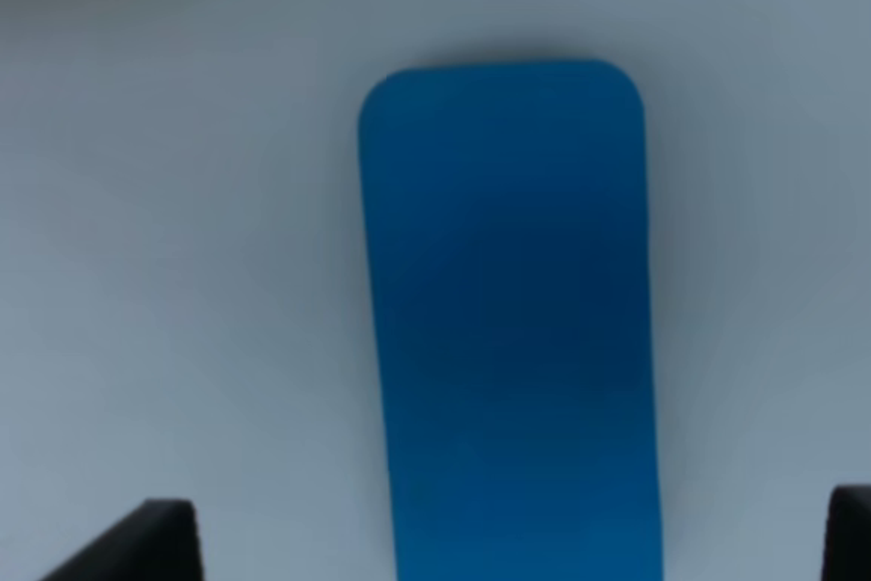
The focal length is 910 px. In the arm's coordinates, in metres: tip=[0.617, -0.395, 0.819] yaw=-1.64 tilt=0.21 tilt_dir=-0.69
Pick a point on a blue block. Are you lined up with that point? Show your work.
Blue block: at (504, 193)
Where the gripper would land: (467, 398)
Offset right in the image ≈ 0.007 m
Offset up in the image ≈ 0.041 m
Image right, in the arm's axes = (cos(yaw), sin(yaw)) = (cos(-1.64), sin(-1.64)) = (-0.069, -0.998)
Image up, in the arm's axes = (-sin(yaw), cos(yaw)) = (0.998, -0.069)
Move = offset right × image right + offset up × image up = 0.007 × (-0.069, -0.998) + 0.041 × (0.998, -0.069) = (0.040, -0.010) m
Goal = tip + move = (0.617, -0.395) + (0.040, -0.010) = (0.657, -0.405) m
Length of the move = √(0.040² + (-0.010)²) = 0.041 m
Lined up (within 0.02 m)? 0.041 ≥ 0.02, so no
